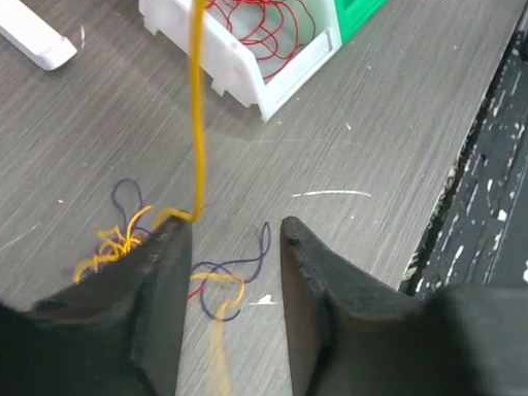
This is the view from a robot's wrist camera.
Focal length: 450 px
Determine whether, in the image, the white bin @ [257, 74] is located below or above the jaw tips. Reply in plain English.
In the image, the white bin @ [257, 74] is above the jaw tips.

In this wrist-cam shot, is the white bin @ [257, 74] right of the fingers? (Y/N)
Y

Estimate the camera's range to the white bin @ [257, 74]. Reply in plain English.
369 mm, roughly.

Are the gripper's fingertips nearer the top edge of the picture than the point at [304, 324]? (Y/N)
Y.

